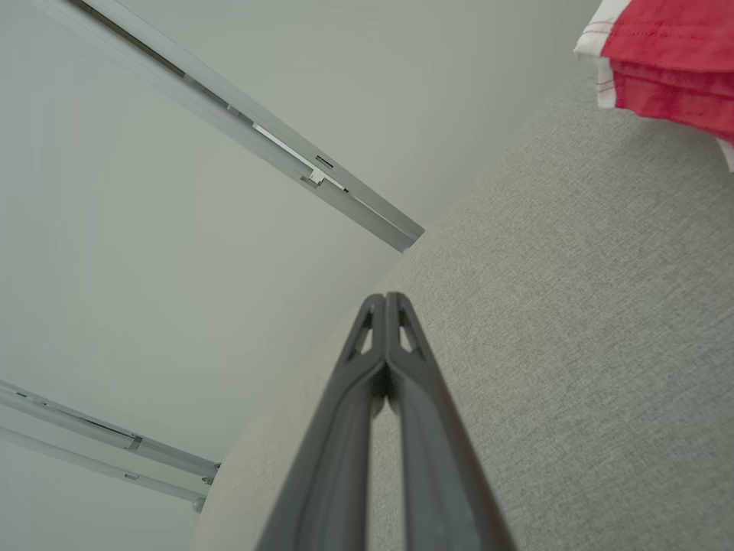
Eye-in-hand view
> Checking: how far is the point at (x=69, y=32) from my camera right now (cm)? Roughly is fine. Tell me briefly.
That's 59 cm.
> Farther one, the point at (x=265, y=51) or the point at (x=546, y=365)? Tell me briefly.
The point at (x=265, y=51), it's more distant.
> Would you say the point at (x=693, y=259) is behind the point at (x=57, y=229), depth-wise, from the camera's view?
No
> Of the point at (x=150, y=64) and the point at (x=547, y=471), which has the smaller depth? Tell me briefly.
It looks like the point at (x=547, y=471) is nearer.
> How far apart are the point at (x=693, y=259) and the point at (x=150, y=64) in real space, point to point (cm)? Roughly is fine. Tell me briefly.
Looks like 76 cm.
